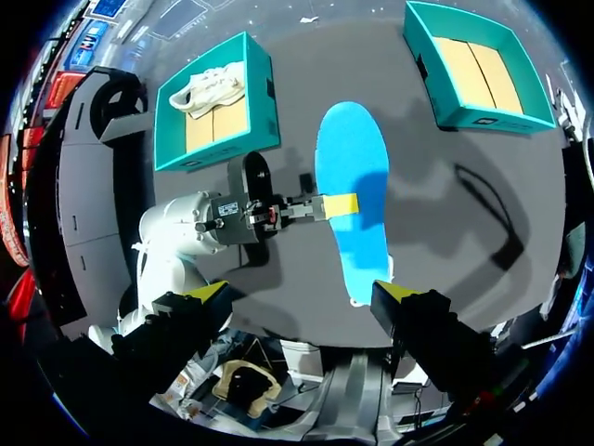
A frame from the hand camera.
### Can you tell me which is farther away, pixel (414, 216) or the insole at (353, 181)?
Pixel (414, 216).

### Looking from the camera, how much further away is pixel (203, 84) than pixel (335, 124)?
Approx. 191 millimeters.

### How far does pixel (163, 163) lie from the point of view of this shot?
Approx. 499 millimeters.

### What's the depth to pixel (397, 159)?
Approx. 394 millimeters.

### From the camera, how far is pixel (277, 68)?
Approx. 444 millimeters.

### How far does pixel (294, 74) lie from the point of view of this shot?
Approx. 435 millimeters.

